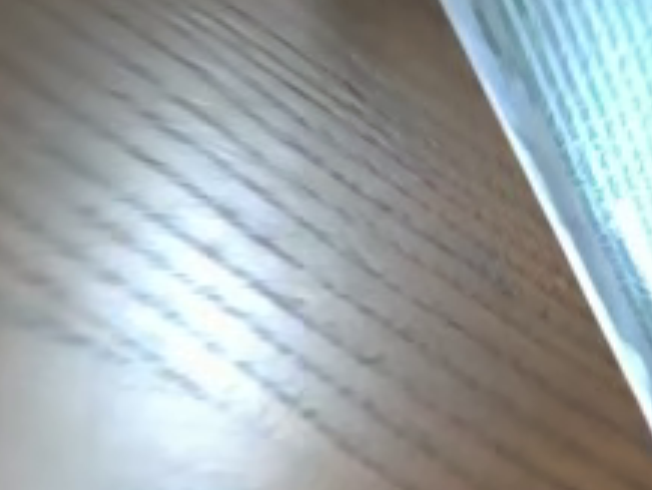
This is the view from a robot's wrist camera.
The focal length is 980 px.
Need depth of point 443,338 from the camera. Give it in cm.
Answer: 17
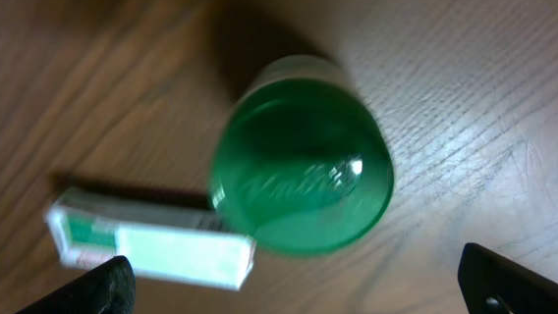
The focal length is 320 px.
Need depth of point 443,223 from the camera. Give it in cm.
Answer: 21
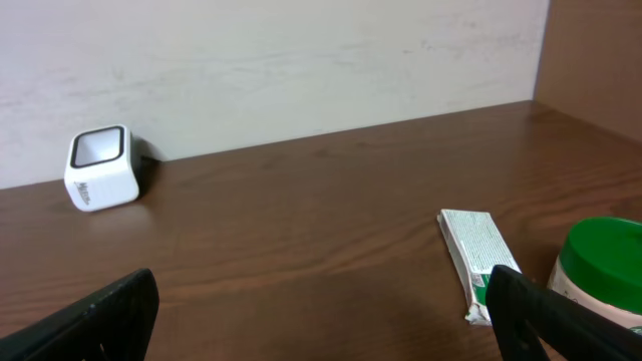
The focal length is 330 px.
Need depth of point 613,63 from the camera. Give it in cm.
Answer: 49
